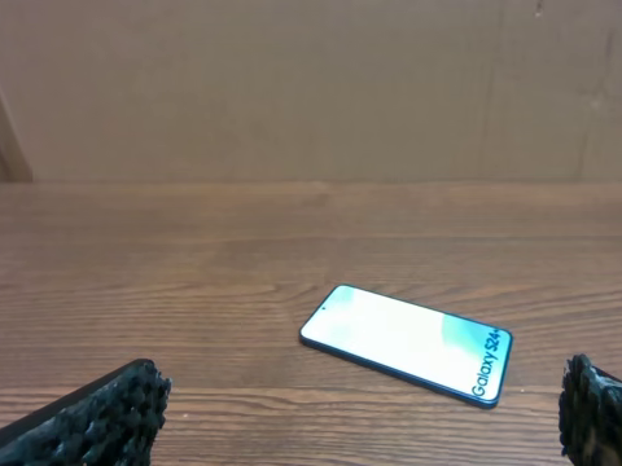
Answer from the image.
Question: Is the phone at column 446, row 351 found on the right side of the jaws from the camera's view?
Answer: yep

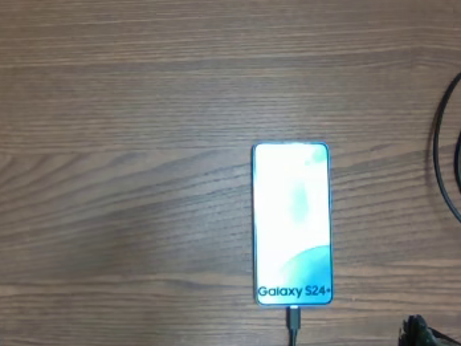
Question: Is the phone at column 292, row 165 found on the right side of the jaws from the camera's view?
Answer: yep

